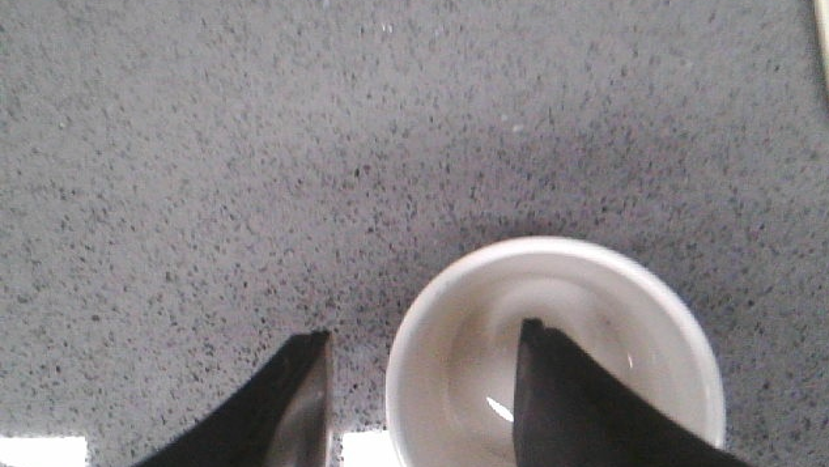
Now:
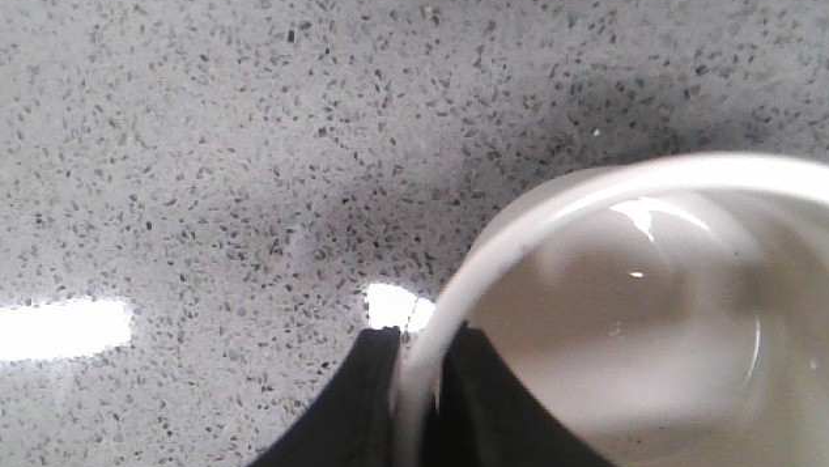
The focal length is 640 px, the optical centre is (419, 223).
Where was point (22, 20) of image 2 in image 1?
[182, 148]
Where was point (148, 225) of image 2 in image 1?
[244, 285]
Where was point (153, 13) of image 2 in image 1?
[271, 151]
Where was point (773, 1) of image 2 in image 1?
[647, 173]
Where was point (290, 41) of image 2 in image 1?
[357, 174]
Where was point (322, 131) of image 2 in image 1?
[371, 230]
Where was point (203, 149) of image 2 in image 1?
[290, 237]
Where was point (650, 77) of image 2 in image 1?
[576, 211]
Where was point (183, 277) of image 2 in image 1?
[263, 322]
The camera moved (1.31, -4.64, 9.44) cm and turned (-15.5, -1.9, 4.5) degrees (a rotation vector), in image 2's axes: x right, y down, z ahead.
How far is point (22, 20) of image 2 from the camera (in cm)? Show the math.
In image 1: (182, 148)
Lens distortion: small
Without the rotation = (182, 148) rotated by (15.5, 1.9, -4.5) degrees = (178, -16)
Shift in x = 178 - 22 = 156 px
Pixels from centre = 178 - 419 = -241 px
Depth = (focal length * move right - pixels from centre * move ahead) / shift = (640 * 1.31 - (-241) * 9.44) / 156 = (838.4 - (-2275.04)) / 156 = 3113.44 / 156 = 20.0 cm
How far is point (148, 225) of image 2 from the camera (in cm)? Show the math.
In image 1: (244, 285)
Lens distortion: small
Without the rotation = (244, 285) rotated by (15.5, 1.9, -4.5) degrees = (264, 124)
Shift in x = 264 - 148 = 116 px
Pixels from centre = 264 - 419 = -155 px
Depth = (focal length * move right - pixels from centre * move ahead) / shift = (640 * 1.31 - (-155) * 9.44) / 116 = (838.4 - (-1463.2)) / 116 = 2301.6 / 116 = 19.8 cm
